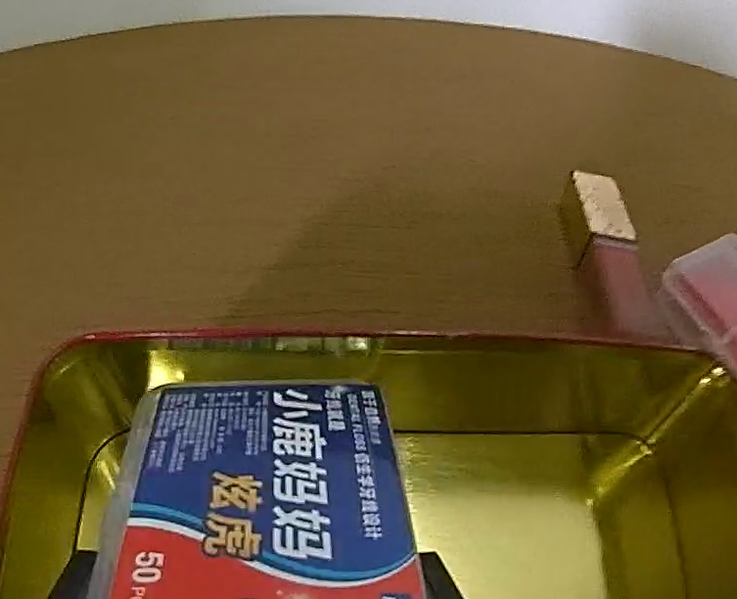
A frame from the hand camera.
In this picture, how far from the camera is the open gold-lined red tin at (x=704, y=508)?
(A) 6.8 centimetres (B) 14.5 centimetres

(B)

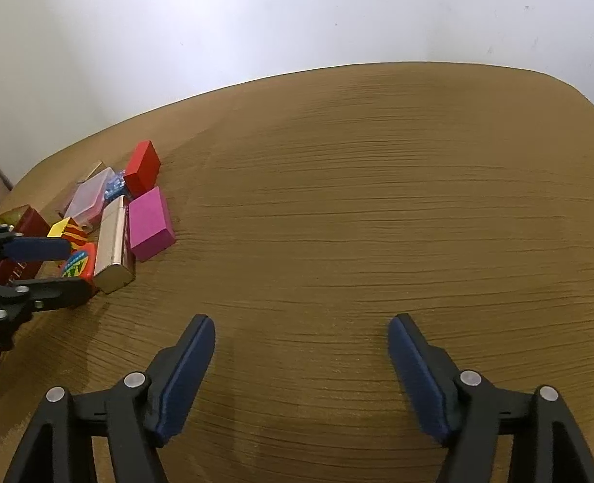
In this picture, how far from the camera is the spot at (x=426, y=169)?
(A) 9.6 centimetres (B) 17.1 centimetres

(B)

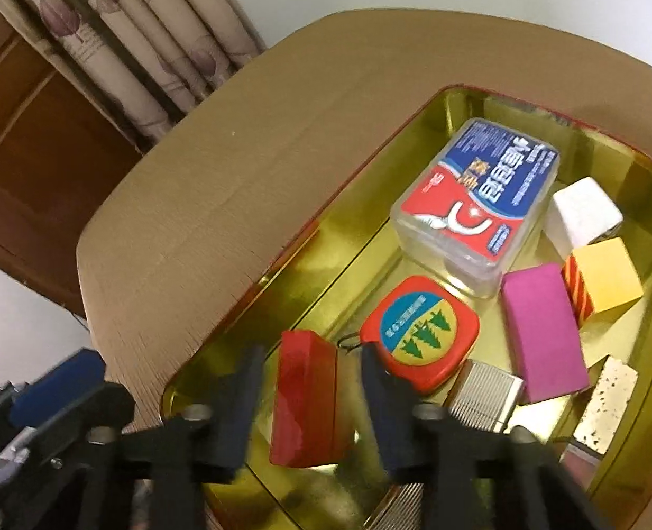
In this picture, how far from the camera is the round-labelled orange tape measure at (x=417, y=331)?
(A) 3.1 centimetres (B) 9.4 centimetres (C) 16.2 centimetres (D) 5.4 centimetres

(C)

